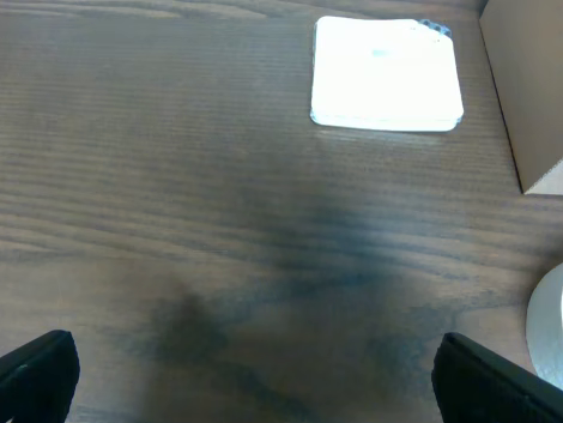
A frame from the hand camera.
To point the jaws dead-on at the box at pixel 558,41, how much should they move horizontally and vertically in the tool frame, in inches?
5.5 in right, then 2.6 in up.
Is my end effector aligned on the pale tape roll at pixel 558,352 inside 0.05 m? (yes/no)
No.
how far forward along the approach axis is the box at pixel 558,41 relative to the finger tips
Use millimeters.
122 mm.
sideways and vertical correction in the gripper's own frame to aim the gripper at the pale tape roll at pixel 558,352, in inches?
4.5 in right, then 1.4 in down.
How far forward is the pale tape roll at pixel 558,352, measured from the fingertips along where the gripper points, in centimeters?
3.6 cm.
